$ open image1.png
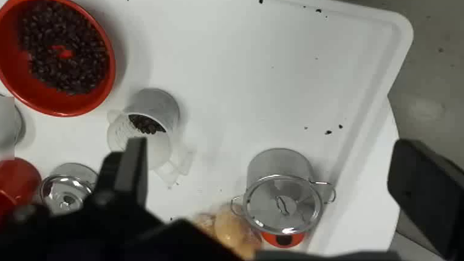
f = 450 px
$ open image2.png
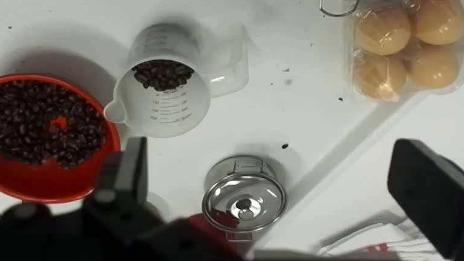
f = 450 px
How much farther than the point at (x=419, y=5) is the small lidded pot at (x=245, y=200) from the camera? Depth difference is 13.6 cm.
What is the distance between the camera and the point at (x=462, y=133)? It's 57.3 cm away.
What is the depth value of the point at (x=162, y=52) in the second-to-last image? Around 56.8 cm.
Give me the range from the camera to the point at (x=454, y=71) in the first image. Depth: 132.9 cm.
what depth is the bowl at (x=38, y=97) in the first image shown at Close to 57.7 cm.
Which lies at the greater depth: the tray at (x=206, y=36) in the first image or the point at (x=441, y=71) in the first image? My answer is the point at (x=441, y=71) in the first image.
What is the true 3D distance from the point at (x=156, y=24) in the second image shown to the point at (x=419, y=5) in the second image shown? Around 23.7 cm.
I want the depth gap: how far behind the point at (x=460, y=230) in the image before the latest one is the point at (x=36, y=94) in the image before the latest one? Depth difference is 44.4 cm.
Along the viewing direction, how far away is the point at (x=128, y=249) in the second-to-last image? That's 9.7 cm.
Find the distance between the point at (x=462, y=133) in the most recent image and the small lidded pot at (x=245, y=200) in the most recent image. Just about 27.6 cm.
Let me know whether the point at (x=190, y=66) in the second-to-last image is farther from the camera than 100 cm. No.
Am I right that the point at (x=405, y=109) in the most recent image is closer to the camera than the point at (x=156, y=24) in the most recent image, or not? No.
